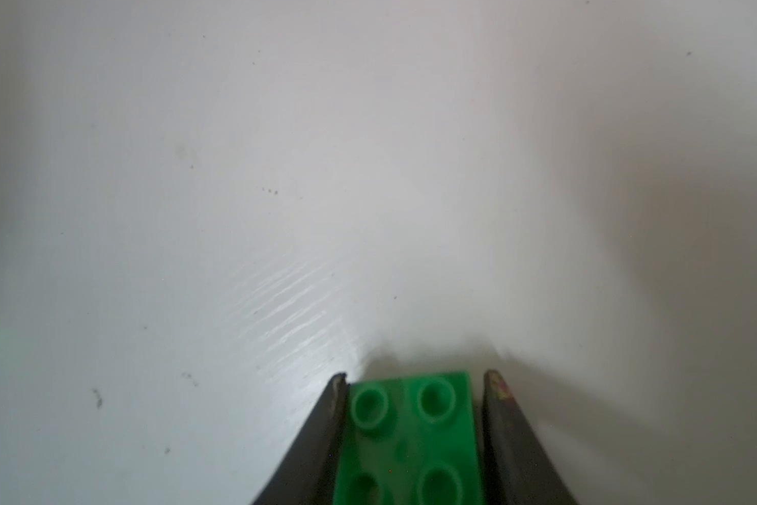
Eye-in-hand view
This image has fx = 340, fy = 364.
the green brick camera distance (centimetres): 8
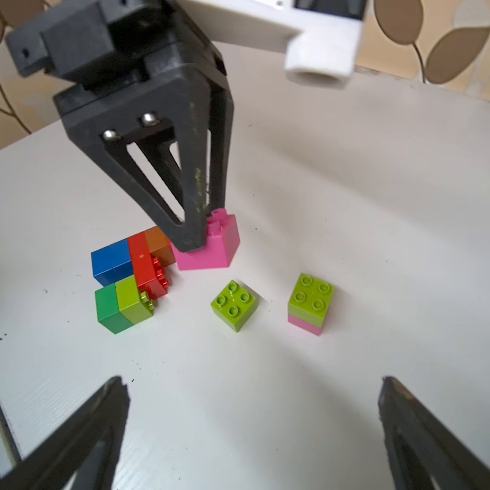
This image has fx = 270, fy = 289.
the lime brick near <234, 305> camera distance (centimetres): 26
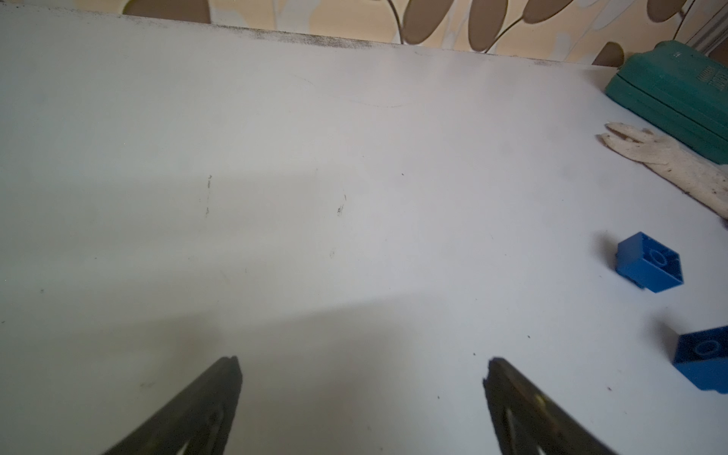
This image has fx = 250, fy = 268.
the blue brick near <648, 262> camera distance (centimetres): 19
